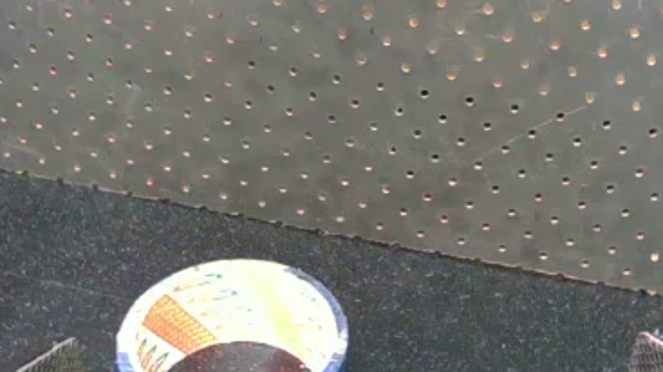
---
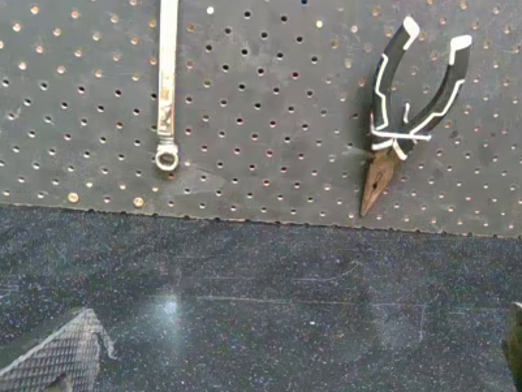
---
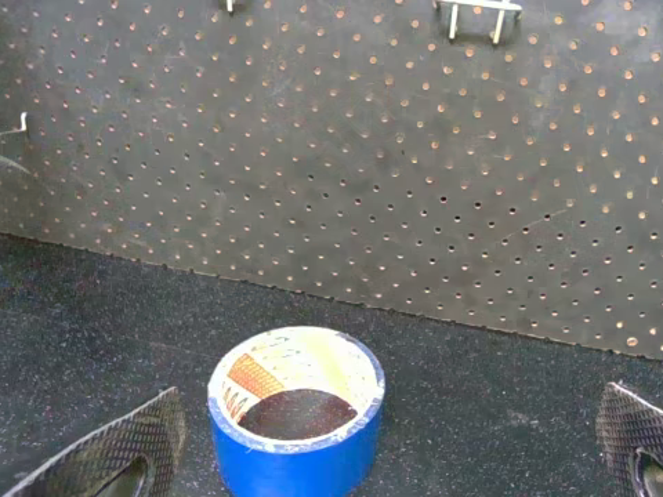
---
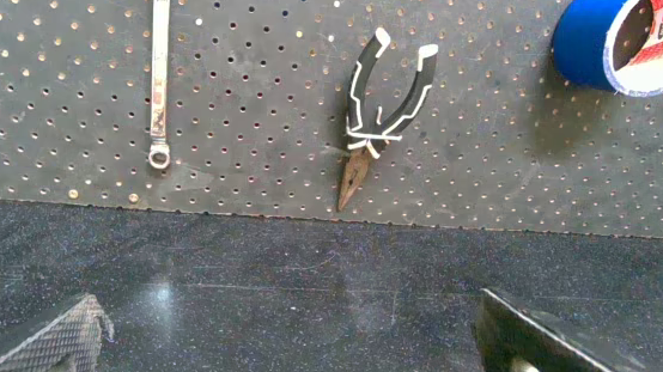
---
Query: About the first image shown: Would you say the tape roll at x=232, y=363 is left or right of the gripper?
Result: left
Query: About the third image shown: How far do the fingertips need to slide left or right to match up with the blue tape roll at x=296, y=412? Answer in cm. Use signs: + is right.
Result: -6.2
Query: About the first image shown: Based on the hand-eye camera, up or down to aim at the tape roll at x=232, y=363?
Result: down
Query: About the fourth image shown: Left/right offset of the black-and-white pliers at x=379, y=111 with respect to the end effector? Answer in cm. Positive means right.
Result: 7.0
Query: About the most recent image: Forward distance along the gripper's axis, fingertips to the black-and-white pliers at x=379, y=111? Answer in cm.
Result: 25.8
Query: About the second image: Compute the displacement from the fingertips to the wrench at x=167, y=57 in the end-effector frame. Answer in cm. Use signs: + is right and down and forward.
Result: [-10.4, -1.5, 22.8]
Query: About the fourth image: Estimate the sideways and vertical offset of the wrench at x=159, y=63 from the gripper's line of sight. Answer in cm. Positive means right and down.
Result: [-10.6, -1.6]
